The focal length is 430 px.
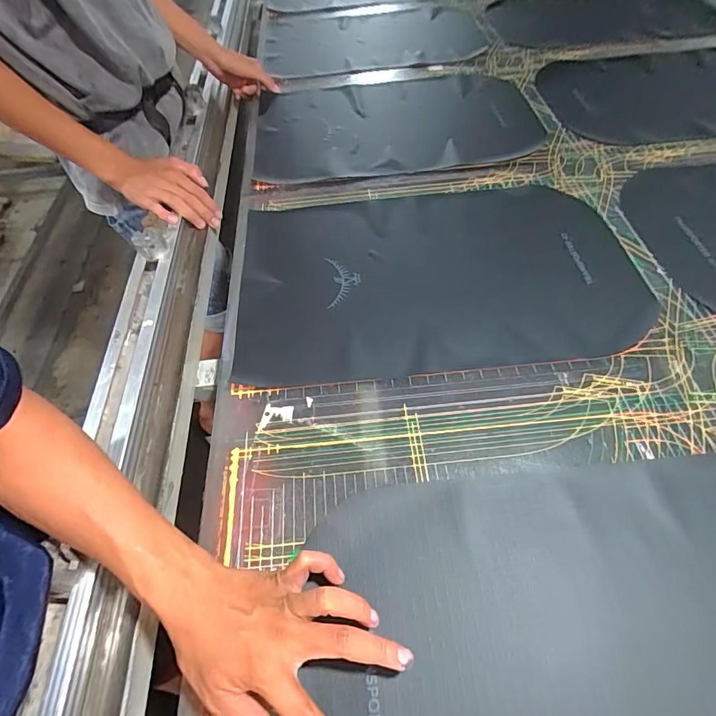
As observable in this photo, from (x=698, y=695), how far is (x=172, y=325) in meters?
0.606

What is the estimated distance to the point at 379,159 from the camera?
0.739 m

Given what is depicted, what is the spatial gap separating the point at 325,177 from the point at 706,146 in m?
0.616

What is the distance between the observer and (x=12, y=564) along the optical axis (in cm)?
32.3

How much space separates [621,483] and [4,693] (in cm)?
49.7

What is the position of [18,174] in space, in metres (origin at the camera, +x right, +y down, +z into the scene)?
(-1.602, -0.865, 2.036)

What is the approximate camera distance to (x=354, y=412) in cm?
46.4

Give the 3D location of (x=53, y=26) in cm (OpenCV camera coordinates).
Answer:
(-38.2, -41.5, 54.0)

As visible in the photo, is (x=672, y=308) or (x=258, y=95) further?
(x=258, y=95)

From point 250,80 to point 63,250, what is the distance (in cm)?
137.4

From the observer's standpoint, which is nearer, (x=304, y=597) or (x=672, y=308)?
(x=304, y=597)

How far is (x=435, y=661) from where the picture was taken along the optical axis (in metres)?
0.341

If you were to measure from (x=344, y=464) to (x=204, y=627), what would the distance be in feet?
0.582

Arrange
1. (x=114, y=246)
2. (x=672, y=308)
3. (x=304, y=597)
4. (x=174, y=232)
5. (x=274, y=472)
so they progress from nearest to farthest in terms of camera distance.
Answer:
(x=304, y=597)
(x=274, y=472)
(x=672, y=308)
(x=174, y=232)
(x=114, y=246)

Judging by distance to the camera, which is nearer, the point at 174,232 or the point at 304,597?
the point at 304,597

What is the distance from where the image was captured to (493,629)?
0.351 m

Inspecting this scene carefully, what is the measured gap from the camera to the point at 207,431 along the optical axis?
1.281 m

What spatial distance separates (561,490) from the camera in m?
0.400

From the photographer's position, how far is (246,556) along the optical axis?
0.388 metres

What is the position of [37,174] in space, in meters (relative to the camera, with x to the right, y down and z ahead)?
(-1.511, -0.864, 2.034)

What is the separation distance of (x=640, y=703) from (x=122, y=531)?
1.343 ft

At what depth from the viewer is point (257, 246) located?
619mm

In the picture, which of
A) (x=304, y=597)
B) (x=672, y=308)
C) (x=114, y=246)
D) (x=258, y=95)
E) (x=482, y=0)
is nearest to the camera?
(x=304, y=597)
